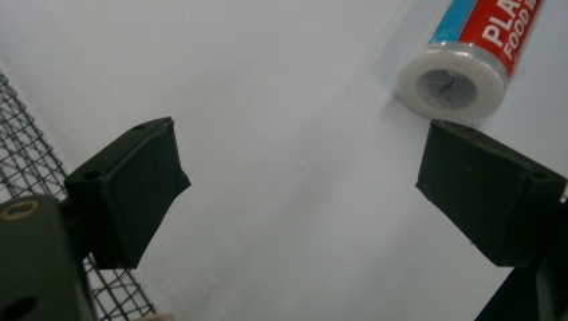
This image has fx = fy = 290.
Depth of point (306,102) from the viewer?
That's 8.1 in.

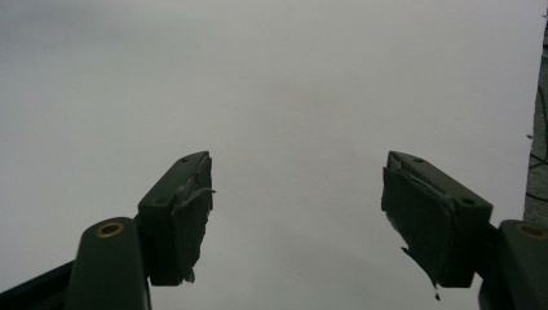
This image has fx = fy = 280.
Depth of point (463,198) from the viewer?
That's 2.7 in.

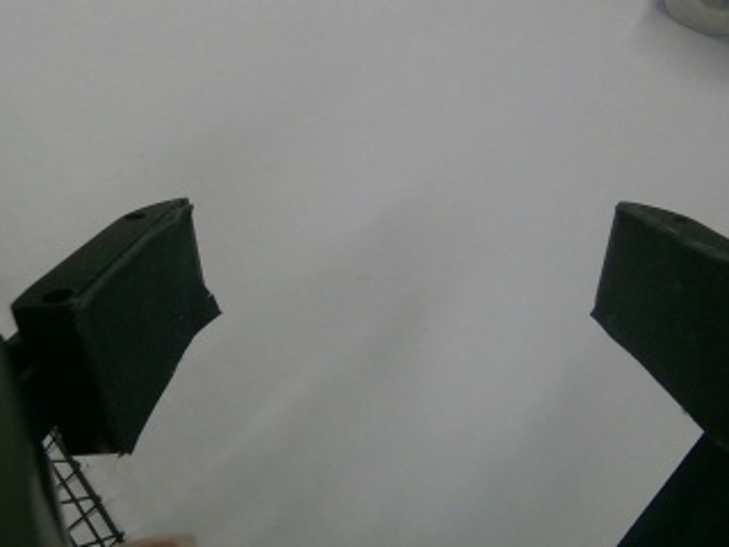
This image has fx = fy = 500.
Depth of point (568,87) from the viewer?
That's 9.5 in.

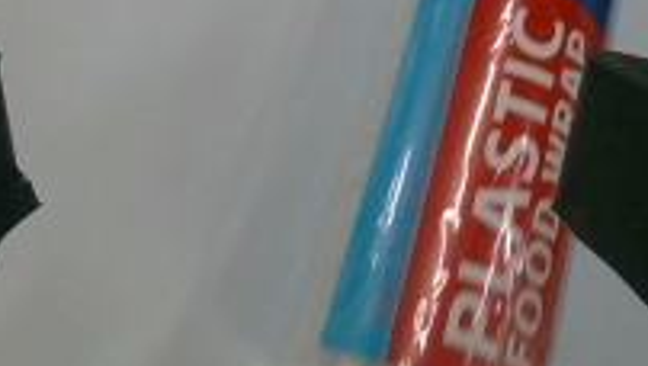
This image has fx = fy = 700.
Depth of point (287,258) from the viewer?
That's 8.1 in.

